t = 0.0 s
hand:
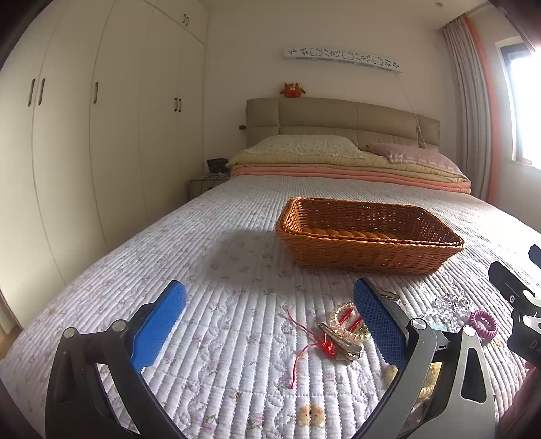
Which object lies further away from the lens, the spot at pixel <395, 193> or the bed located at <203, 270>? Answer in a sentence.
Of the spot at pixel <395, 193> and the bed located at <203, 270>, the camera is farther from the spot at pixel <395, 193>.
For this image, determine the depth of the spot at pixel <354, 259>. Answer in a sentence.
Measured from the camera, the spot at pixel <354, 259> is 25.6 cm away.
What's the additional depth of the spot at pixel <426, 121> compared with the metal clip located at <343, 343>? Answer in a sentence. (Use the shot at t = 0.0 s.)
Along the viewing axis, the spot at pixel <426, 121> lies beyond the metal clip located at <343, 343> by 124.4 cm.
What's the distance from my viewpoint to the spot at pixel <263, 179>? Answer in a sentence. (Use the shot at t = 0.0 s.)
The depth at the spot at pixel <263, 179> is 104.8 cm.
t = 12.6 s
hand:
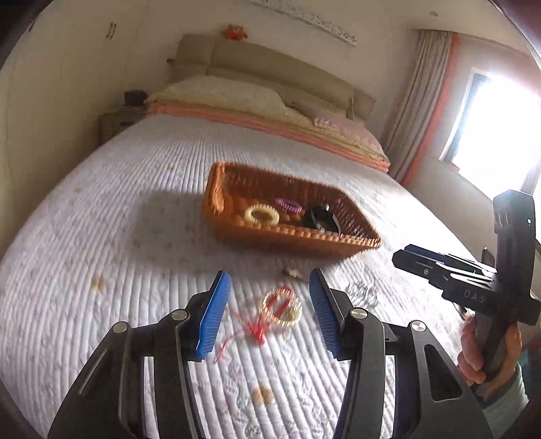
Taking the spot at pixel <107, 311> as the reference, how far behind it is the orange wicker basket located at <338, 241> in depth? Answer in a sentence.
Compared with the spot at pixel <107, 311>, the orange wicker basket located at <338, 241> is farther from the lens by 13.2 cm.
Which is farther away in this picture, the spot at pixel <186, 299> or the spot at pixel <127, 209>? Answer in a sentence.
In terms of distance to the camera, between the spot at pixel <186, 299> and the spot at pixel <127, 209> the larger belongs to the spot at pixel <127, 209>.
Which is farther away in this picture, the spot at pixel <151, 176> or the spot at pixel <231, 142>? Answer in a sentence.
Comparing the spot at pixel <231, 142> and the spot at pixel <151, 176>, the more distant object is the spot at pixel <231, 142>.
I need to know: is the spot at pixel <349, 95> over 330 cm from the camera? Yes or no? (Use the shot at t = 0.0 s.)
No
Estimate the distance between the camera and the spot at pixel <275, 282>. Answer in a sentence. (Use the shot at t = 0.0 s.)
Looking through the camera, the spot at pixel <275, 282> is about 26.1 cm away.
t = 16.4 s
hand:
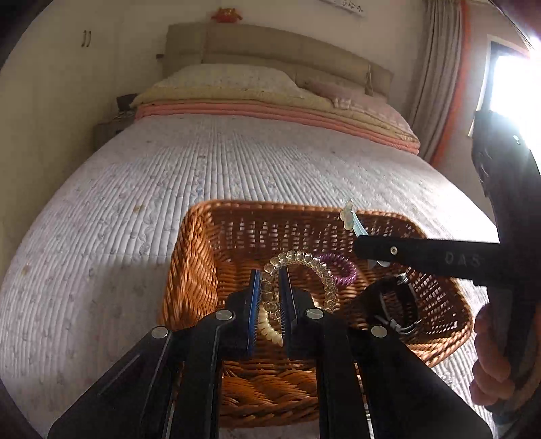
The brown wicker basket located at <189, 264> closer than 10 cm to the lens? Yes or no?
No
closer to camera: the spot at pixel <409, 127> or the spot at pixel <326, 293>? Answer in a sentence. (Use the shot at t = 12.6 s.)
Of the spot at pixel <409, 127> and the spot at pixel <326, 293>, the lower depth value goes to the spot at pixel <326, 293>.
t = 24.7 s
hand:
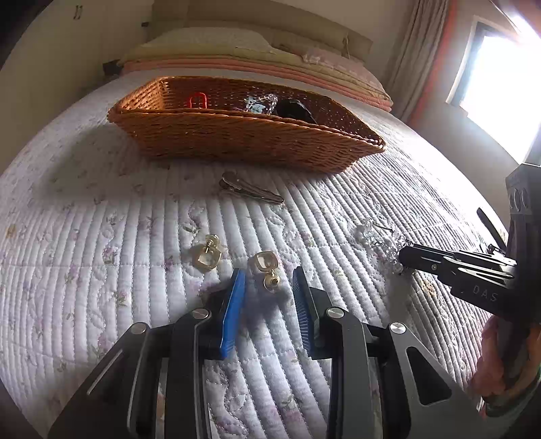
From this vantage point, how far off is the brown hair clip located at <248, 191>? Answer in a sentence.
The brown hair clip located at <248, 191> sits 17.1 cm from the camera.
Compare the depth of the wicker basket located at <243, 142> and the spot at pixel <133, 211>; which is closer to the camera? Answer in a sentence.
Depth-wise, of the wicker basket located at <243, 142> and the spot at pixel <133, 211>, the nearer is the spot at pixel <133, 211>.
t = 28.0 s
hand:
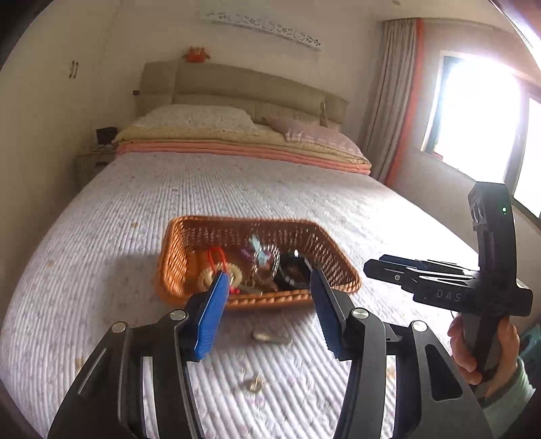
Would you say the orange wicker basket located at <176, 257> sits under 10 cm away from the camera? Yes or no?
No
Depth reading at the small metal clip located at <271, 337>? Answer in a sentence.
The camera sees the small metal clip located at <271, 337> at a depth of 24.8 cm.
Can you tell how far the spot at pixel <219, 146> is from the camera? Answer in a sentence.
From the viewpoint of this photo, the spot at pixel <219, 146> is 105.1 cm away.
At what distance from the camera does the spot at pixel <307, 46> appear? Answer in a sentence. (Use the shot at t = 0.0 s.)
From where the picture was taken, the spot at pixel <307, 46> is about 141.6 cm away.
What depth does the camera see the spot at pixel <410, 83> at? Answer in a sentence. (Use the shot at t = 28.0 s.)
The camera is separated from the spot at pixel <410, 83> by 139.9 cm.
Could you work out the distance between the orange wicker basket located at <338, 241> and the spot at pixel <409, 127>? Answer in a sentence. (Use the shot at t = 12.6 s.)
The segment joining the orange wicker basket located at <338, 241> and the spot at pixel <409, 127> has a length of 225.6 cm.
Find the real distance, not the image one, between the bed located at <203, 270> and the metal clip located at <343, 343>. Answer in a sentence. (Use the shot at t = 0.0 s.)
The distance separating the bed located at <203, 270> and the metal clip located at <343, 343> is roughly 20.8 cm.
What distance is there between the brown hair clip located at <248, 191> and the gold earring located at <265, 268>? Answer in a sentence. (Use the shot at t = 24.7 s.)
From the brown hair clip located at <248, 191> to the gold earring located at <265, 268> it is 6.9 cm.
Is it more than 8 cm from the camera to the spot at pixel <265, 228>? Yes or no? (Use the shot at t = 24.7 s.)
Yes
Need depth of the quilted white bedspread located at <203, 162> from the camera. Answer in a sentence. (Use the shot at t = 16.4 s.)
From the lens, the quilted white bedspread located at <203, 162> is about 41.1 cm away.
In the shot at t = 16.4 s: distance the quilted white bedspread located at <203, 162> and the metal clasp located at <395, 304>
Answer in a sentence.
Going straight from the quilted white bedspread located at <203, 162> to the metal clasp located at <395, 304> covers 41.6 cm.
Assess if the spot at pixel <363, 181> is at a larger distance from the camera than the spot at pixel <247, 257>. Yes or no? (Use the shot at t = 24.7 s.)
Yes
